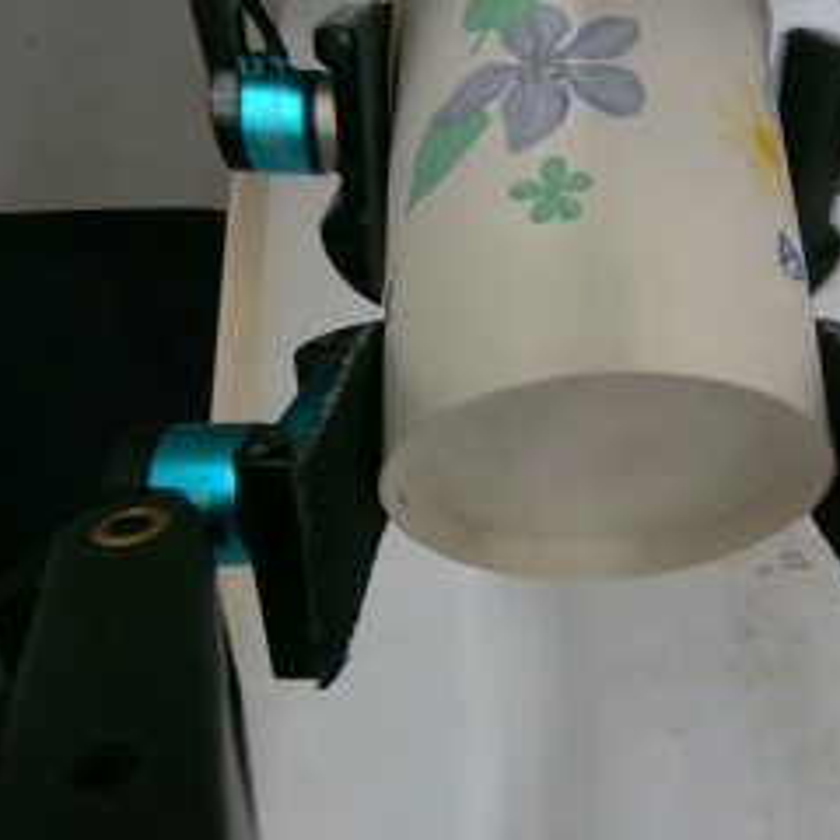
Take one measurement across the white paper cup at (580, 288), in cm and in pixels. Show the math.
Actual size ≈ 4.8 cm
Opposite edges: (390, 288), (806, 288)
Size in pixels = 806 − 390 = 416 px
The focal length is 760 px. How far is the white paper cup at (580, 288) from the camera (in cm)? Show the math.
Distance = focal length × actual size / size in pixels = 760 × 4.8 / 416 = 8.8 cm
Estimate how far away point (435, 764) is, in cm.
20.5
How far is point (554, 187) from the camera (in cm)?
7.9
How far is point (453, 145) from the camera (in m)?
0.086
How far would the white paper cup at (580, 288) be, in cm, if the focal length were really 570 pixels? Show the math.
Distance = focal length × actual size / size in pixels = 570 × 4.8 / 416 = 6.6 cm
